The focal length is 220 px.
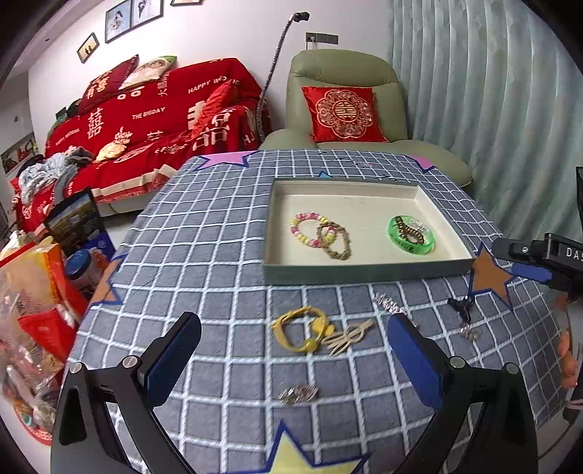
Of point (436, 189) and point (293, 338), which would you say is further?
point (436, 189)

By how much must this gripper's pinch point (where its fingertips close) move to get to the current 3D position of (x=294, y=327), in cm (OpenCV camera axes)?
(0.1, 4.5, 9.1)

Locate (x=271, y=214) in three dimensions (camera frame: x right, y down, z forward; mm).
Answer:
(-33, -52, 325)

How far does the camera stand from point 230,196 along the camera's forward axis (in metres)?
0.41

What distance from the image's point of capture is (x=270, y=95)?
1405 mm

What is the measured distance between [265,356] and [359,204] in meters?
0.30

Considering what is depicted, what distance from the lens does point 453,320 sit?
214mm

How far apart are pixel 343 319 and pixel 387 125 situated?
130.1 cm

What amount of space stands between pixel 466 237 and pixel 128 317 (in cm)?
55.3

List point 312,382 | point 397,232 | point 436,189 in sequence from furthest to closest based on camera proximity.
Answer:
point 436,189
point 397,232
point 312,382

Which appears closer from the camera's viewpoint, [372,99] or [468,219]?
[468,219]

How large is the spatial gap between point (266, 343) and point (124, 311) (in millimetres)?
193

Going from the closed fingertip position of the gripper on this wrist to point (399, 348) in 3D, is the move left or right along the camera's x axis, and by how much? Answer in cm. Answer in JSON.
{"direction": "right", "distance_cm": 4.9}

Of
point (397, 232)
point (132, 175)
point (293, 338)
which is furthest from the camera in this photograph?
point (132, 175)

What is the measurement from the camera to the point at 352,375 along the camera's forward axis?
182 mm

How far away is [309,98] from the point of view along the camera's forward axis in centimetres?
103.9

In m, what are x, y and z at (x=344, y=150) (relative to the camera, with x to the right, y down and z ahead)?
(0.149, -0.292, 0.609)

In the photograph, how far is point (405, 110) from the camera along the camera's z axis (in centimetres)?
119.2

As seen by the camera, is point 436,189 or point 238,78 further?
point 238,78

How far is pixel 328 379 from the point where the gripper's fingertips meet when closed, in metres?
0.10

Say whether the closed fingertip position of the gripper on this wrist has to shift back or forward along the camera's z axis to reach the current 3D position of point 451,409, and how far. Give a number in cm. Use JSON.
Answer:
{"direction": "back", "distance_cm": 8.9}

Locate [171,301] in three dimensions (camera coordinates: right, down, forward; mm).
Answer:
(-149, 63, 240)

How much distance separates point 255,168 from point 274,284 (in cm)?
34.9

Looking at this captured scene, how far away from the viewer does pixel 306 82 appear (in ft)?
3.53

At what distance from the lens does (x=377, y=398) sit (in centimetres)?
16.2

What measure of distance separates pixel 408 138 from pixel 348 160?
1.08 m

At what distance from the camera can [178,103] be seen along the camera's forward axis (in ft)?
4.00
